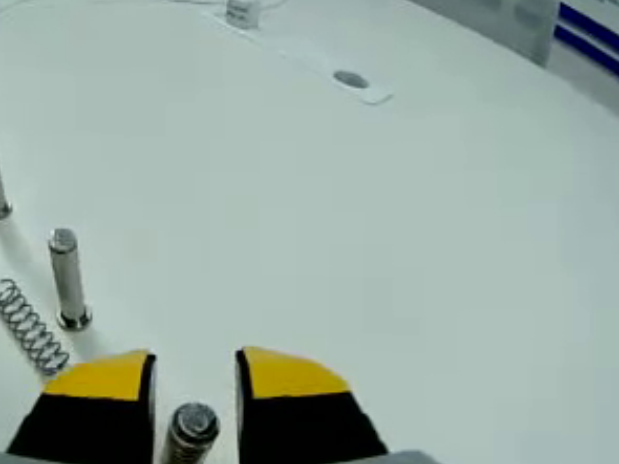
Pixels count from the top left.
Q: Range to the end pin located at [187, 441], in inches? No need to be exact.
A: Looks like 5 inches.
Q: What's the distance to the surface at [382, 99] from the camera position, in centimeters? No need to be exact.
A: Somewhere near 45 centimeters.
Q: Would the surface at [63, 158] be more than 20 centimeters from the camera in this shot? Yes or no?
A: Yes
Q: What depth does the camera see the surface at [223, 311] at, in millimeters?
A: Estimated at 219 millimeters.
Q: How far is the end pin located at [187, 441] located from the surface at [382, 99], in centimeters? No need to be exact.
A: Straight line: 41 centimeters.
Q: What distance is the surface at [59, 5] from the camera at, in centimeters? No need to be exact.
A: Approximately 46 centimeters.
